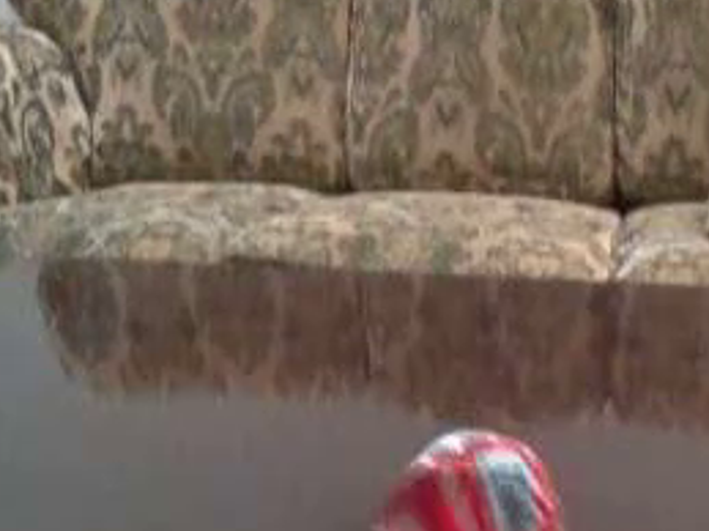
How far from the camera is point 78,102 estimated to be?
6.638ft

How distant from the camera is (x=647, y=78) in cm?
167.9

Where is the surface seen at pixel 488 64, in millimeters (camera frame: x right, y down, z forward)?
(266, -292, 1779)

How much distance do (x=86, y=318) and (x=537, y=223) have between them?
83.1cm

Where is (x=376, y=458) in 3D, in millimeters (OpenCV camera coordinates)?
(12, 75, 462)

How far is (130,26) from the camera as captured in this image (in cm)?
200.2

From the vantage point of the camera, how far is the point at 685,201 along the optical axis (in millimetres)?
1639

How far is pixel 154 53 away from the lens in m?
1.983

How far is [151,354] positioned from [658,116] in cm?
127.1

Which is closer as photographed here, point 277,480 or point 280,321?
point 277,480

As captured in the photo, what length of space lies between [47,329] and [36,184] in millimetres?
1173

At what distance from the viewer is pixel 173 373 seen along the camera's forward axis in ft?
1.972

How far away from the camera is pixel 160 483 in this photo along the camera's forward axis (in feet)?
1.456

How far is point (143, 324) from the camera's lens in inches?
28.24

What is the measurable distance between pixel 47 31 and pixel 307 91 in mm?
568

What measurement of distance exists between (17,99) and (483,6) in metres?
0.892

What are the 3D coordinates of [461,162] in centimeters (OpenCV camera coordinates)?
(21.3, -14.9, 178.1)

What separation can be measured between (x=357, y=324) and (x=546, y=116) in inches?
44.58

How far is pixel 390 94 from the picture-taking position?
6.033ft
